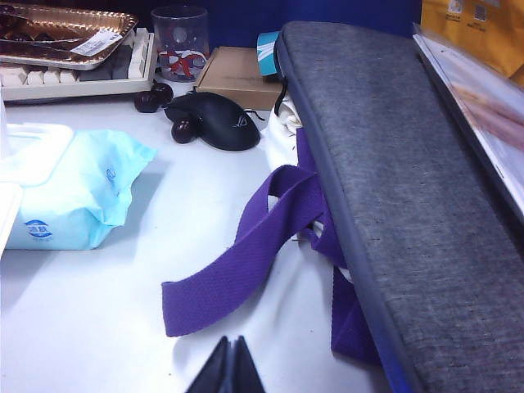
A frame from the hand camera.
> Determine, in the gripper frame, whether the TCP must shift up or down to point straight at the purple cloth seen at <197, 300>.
You'd move down.
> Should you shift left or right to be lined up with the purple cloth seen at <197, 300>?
Left.
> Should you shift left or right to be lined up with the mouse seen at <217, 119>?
Left.
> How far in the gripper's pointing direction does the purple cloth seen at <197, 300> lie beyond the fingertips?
It's 0.080 meters.
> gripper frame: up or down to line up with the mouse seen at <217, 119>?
The gripper should go down.
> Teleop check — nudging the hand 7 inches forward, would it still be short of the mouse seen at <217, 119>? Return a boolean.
True
